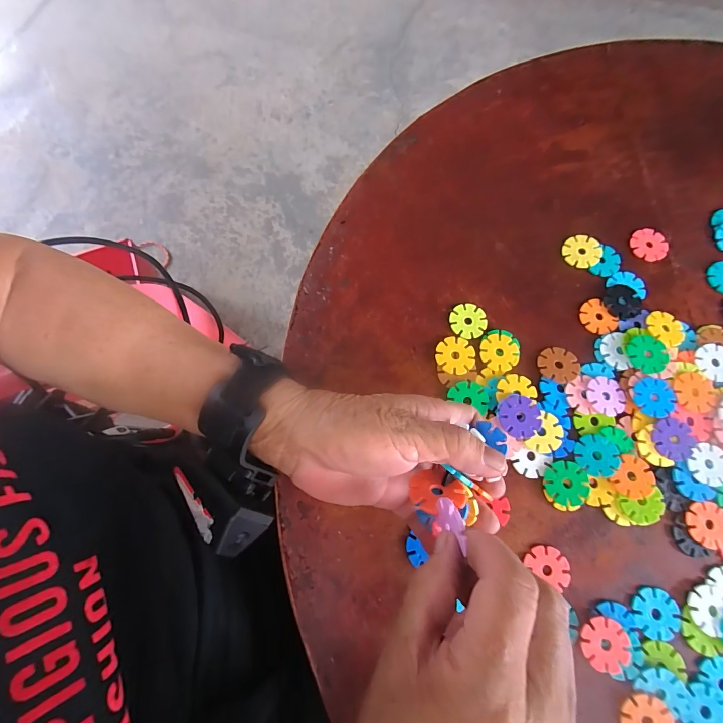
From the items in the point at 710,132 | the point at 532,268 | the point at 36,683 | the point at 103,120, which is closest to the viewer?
the point at 36,683

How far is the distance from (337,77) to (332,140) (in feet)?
0.683

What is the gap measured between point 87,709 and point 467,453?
19.5 centimetres

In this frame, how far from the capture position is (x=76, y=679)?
0.491 feet

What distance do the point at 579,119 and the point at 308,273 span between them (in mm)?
319

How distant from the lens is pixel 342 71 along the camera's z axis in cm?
104.7

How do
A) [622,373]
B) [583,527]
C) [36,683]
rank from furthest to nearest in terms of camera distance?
[622,373], [583,527], [36,683]

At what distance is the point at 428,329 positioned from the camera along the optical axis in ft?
1.008

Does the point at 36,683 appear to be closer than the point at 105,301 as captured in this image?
Yes

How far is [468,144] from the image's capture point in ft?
1.169

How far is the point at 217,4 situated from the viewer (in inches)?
43.24

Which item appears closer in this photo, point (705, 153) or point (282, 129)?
point (705, 153)

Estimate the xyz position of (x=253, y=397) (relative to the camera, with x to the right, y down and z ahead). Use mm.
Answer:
(-58, 19, 192)

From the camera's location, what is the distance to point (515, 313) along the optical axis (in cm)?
31.2

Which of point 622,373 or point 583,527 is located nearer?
point 583,527

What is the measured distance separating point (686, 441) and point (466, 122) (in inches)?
13.56

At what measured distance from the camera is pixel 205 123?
3.358ft

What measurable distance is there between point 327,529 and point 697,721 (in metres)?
0.265

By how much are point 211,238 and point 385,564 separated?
0.920 metres

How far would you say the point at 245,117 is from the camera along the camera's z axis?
1021 millimetres

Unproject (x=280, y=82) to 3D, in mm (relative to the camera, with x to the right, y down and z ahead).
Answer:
(-238, -820, 1059)

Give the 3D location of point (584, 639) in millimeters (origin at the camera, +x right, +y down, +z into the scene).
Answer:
(149, 186, 241)

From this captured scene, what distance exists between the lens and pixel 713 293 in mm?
316
